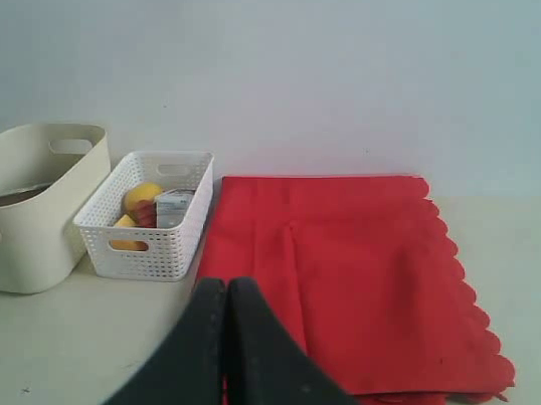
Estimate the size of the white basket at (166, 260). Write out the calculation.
Actual size: about 17.9 cm
Edge pixels: (75, 216), (205, 216)
Size in the image = 205 - 75 = 130 px
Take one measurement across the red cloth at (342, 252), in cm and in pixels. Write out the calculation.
Actual size: about 44.8 cm
Edge pixels: (246, 178), (512, 384)
Size in the image = sqrt((512 - 246)^2 + (384 - 178)^2) = 336 px
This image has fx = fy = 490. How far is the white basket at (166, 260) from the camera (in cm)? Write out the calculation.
Distance from the camera = focal length * actual size / size in the image = 490 * 17.9 / 130 = 67.5 cm
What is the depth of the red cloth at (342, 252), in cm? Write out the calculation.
Distance from the camera = focal length * actual size / size in the image = 490 * 44.8 / 336 = 65.3 cm
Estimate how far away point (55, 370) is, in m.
0.539
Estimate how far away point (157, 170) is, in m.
0.812
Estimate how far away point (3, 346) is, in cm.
57.6
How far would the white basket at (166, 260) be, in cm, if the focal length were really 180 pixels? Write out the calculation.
Distance from the camera = focal length * actual size / size in the image = 180 * 17.9 / 130 = 24.8 cm
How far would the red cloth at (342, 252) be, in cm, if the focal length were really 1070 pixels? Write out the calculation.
Distance from the camera = focal length * actual size / size in the image = 1070 * 44.8 / 336 = 142.7 cm
